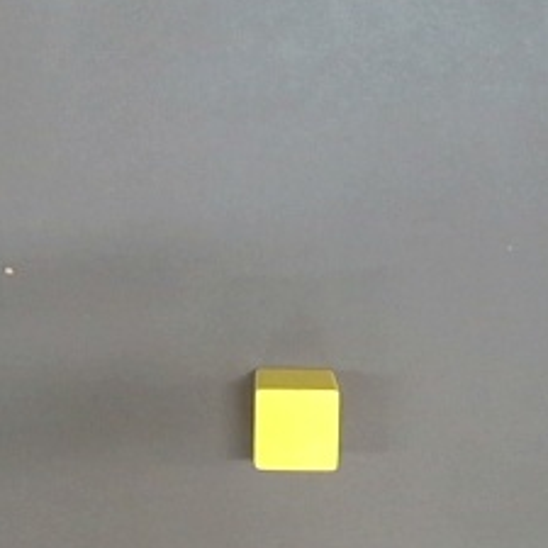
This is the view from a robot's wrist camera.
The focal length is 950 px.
To grasp the yellow block, what opening width is needed (m)? -> ~0.050 m
